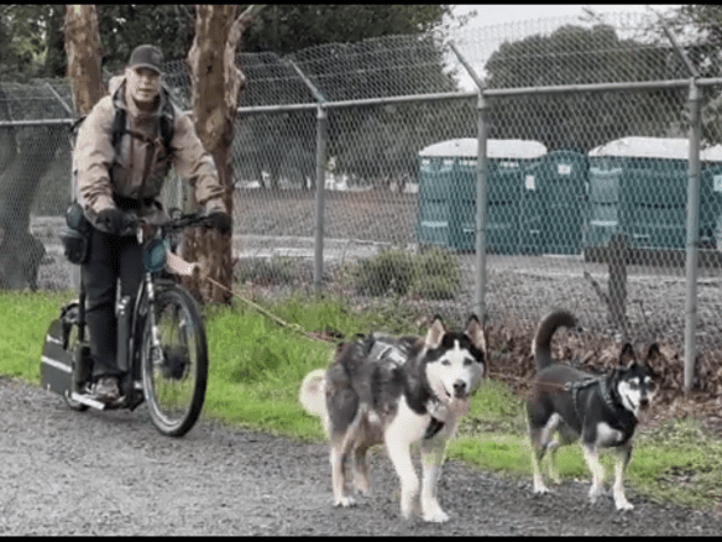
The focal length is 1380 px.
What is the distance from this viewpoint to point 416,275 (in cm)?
1186

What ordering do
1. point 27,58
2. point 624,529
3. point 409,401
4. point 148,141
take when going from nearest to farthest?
point 409,401
point 624,529
point 148,141
point 27,58

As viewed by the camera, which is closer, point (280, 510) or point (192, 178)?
point (280, 510)

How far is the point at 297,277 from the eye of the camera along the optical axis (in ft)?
44.0

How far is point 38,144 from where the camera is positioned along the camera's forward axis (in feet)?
55.6

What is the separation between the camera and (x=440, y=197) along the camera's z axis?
11.8m

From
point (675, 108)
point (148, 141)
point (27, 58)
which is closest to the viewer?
point (148, 141)

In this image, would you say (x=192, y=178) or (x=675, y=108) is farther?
(x=675, y=108)

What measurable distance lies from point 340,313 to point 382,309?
375 mm

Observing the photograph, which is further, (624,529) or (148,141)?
(148,141)

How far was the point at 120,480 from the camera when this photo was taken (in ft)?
20.7

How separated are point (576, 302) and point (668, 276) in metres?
0.76

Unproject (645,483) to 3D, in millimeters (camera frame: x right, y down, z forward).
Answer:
(1333, 992, 6471)

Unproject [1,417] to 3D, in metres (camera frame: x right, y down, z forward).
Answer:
(-2.12, 0.86, 8.13)

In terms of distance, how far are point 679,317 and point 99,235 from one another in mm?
6789

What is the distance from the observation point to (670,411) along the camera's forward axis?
8.80 meters

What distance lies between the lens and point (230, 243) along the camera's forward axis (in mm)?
12367

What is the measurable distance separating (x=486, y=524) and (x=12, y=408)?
4.06m

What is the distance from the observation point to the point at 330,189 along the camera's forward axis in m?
13.3

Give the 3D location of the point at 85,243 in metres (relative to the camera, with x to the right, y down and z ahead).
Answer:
(-1.49, -0.15, 7.48)

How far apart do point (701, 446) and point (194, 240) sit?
5989mm

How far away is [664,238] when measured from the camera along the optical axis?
34.9 ft

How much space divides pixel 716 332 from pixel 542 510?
571cm
